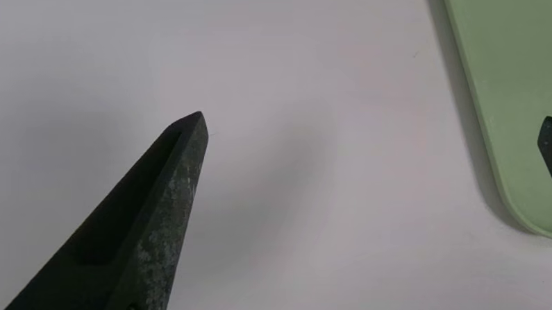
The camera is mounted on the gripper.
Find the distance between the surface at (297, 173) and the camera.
That's 9.7 inches.
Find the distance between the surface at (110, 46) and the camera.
That's 10.7 inches.
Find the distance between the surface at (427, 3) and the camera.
That's 10.1 inches.
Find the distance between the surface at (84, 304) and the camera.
That's 2.8 inches.
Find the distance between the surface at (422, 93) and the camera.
That's 9.7 inches.
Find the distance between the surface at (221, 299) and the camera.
That's 9.4 inches.
